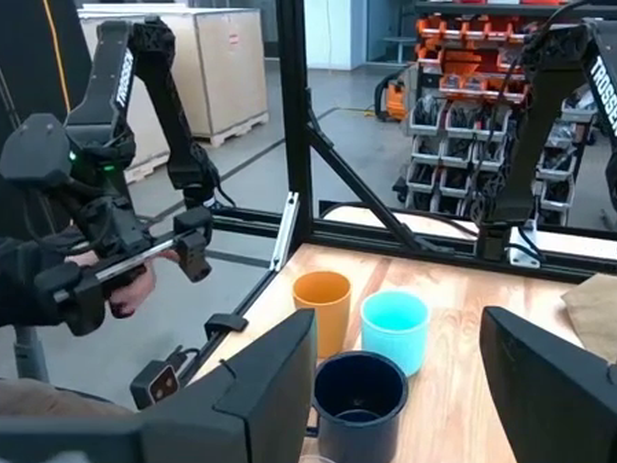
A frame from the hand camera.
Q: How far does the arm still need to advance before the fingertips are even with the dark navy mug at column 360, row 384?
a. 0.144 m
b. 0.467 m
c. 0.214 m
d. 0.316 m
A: d.
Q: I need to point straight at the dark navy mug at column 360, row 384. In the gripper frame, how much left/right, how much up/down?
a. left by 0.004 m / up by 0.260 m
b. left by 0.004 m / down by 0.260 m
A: b.
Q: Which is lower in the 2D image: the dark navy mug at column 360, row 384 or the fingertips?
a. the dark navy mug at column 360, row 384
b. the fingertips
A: a.
